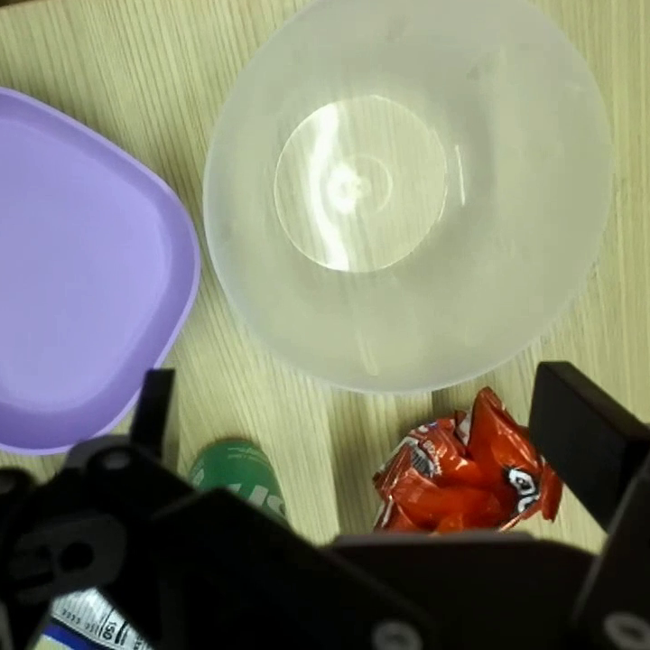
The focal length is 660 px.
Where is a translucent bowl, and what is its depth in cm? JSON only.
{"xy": [523, 190], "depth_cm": 38.0}
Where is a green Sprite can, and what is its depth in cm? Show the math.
Pixel: (236, 470)
Opposite edges: (198, 454), (279, 485)
Apparent size = sqrt((279 - 198)**2 + (485 - 454)**2) = 87 px
Physical size ~ 5.5 cm
Depth = focal length * physical size / apparent size = 660 * 5.5 / 87 = 41.7 cm
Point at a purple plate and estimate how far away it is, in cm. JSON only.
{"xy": [18, 262], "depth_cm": 38.1}
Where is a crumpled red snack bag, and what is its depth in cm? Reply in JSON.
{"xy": [460, 470], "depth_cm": 40.5}
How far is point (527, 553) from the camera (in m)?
0.095
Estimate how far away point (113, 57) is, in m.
0.360
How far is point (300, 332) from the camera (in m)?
0.368
